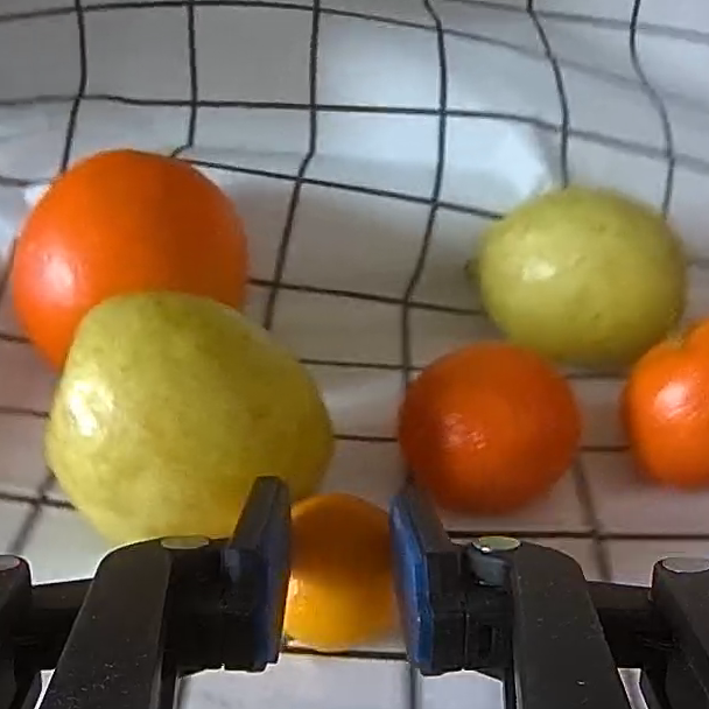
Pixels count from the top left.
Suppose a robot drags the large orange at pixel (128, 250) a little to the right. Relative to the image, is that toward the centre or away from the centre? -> Toward the centre
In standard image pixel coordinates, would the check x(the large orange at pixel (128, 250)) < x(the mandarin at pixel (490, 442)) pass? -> Yes
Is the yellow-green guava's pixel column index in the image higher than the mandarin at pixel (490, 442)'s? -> No
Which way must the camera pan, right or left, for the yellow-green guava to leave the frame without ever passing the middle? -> Right
